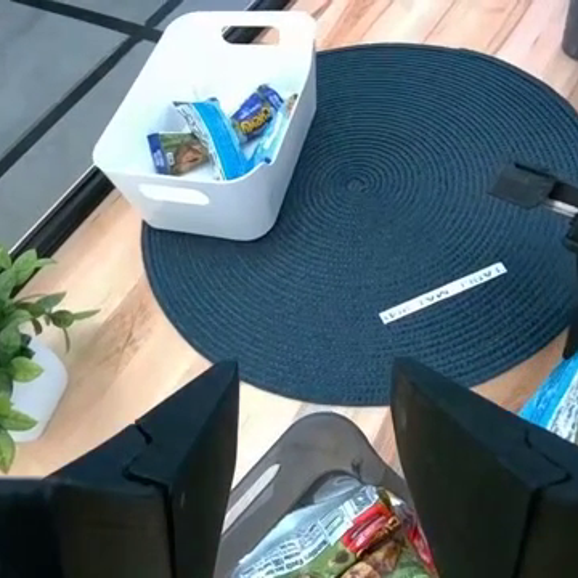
[request] From the camera's view, if the gripper moved a little rightward, would the space between it and the thin white label strip at x=443, y=293 get smaller or larger? Answer in JSON.
[reply] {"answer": "smaller"}
[request] A vertical line starts at the photo's centre and slides sideways. To cross the thin white label strip at x=443, y=293 before reaching a side edge, which way should it slide, left or right? Answer in JSON.
[reply] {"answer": "right"}
